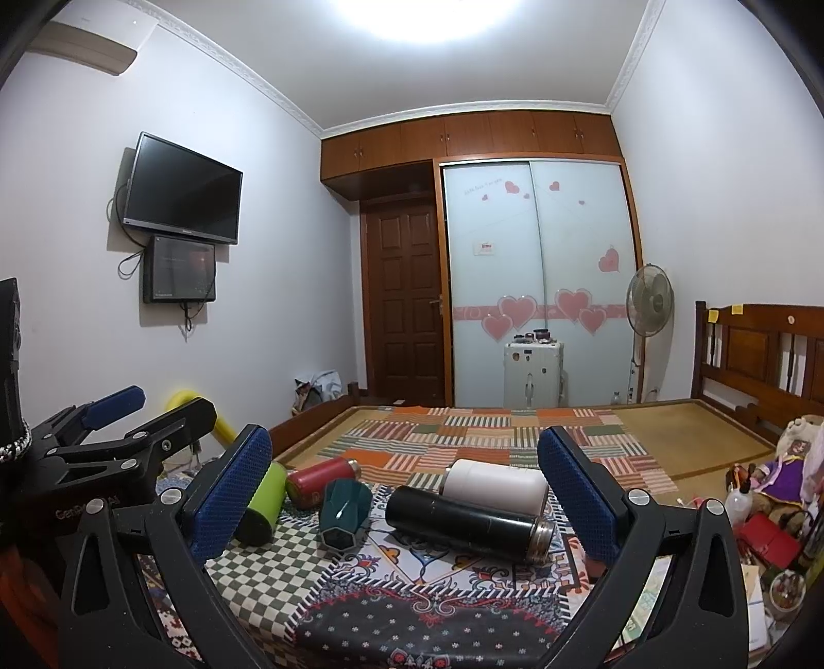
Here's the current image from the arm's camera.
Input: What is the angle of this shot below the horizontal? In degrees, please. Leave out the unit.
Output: 3
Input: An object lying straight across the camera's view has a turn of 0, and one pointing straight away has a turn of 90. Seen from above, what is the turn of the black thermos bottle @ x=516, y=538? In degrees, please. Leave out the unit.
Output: 33
